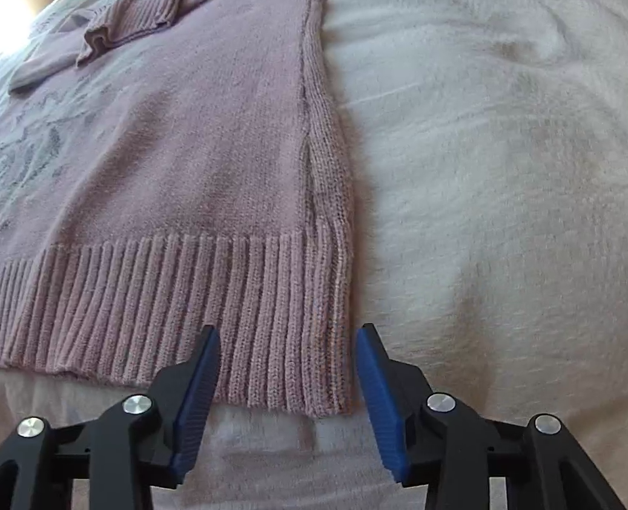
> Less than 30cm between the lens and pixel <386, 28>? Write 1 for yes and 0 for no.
1
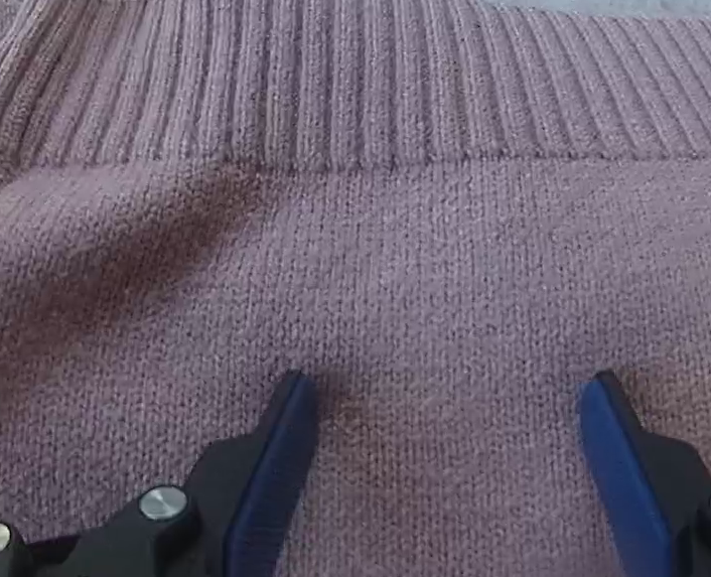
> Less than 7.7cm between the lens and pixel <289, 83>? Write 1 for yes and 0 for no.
0
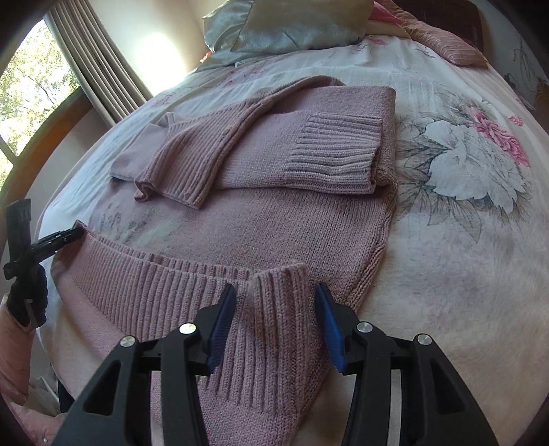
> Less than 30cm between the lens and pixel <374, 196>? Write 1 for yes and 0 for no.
1
